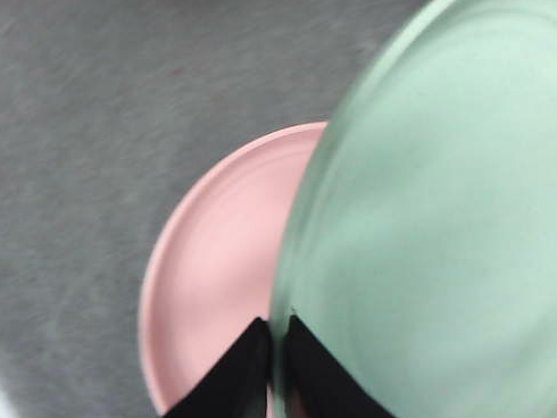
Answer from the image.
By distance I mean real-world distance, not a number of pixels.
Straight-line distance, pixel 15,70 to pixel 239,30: 113 millimeters.
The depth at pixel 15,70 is 245 millimeters.
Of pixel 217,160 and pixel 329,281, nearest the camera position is pixel 329,281.
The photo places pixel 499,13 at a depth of 133 millimeters.
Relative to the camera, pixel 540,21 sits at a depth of 140 millimeters.
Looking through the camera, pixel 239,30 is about 277 millimeters away.
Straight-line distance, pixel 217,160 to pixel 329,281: 154 millimeters.
